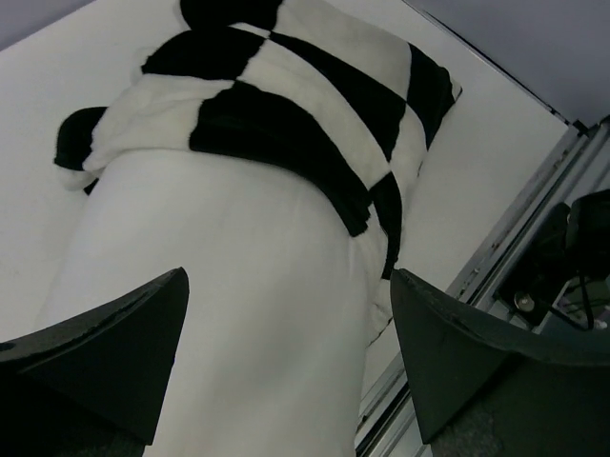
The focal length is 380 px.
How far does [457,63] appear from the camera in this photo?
64.7 centimetres

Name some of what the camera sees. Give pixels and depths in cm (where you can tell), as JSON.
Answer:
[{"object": "pillowcase", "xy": [286, 105], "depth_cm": 31.6}, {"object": "rail", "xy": [519, 233], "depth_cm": 55.3}, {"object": "pillow", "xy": [238, 314]}]

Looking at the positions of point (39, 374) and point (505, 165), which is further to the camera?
point (505, 165)

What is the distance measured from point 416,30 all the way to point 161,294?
27.72 inches

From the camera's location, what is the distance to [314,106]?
330 mm

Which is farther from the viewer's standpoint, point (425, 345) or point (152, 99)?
point (152, 99)

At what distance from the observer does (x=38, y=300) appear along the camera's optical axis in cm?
43.3

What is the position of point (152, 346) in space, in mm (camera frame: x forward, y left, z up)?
(113, 46, -35)

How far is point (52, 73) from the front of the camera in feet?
1.758

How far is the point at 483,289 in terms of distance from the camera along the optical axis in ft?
1.691

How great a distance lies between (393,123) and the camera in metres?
0.413

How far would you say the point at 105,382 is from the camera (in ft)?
0.287

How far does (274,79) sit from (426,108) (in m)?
0.245

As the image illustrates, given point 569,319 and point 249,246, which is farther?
point 569,319

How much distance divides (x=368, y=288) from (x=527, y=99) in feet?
1.730

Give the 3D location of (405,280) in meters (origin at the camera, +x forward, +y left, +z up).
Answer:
(0.130, -0.036, -0.017)

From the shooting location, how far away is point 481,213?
554 mm

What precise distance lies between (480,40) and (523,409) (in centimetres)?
80.5
